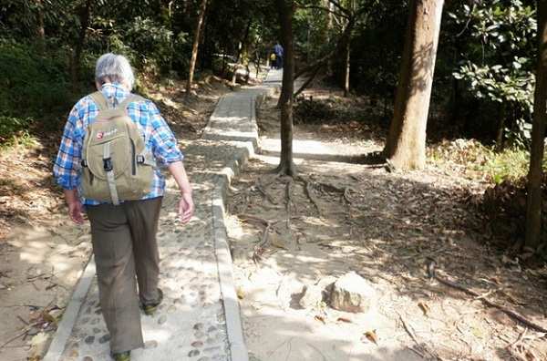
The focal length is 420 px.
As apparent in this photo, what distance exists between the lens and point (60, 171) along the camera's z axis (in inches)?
99.3

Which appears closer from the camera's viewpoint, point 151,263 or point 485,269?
point 151,263

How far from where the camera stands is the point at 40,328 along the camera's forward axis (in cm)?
322

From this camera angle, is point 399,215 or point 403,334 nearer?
point 403,334

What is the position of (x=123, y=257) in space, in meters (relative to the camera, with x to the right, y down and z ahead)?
(-0.94, 0.48, 2.61)

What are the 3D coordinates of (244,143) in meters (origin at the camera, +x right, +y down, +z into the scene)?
(-0.62, -0.79, 8.94)

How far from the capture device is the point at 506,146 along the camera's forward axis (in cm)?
826

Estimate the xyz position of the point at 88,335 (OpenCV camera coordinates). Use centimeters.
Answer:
(-131, 110, 296)

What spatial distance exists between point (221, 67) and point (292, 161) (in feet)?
53.9

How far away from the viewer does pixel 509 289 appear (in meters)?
4.15

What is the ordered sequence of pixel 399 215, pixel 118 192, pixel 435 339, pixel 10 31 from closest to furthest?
pixel 118 192, pixel 435 339, pixel 399 215, pixel 10 31

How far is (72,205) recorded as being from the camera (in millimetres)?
2701

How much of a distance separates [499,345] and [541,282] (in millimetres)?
1227

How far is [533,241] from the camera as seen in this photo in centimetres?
461

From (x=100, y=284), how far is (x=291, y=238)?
2811mm

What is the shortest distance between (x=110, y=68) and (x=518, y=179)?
5.59m

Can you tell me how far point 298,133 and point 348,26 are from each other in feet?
13.0

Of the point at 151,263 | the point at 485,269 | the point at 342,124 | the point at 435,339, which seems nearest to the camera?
the point at 151,263

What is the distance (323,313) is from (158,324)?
1418mm

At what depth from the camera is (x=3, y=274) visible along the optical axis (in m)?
3.77

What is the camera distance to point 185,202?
269 cm

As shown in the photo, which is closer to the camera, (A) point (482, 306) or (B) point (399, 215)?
(A) point (482, 306)

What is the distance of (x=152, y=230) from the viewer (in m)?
2.77
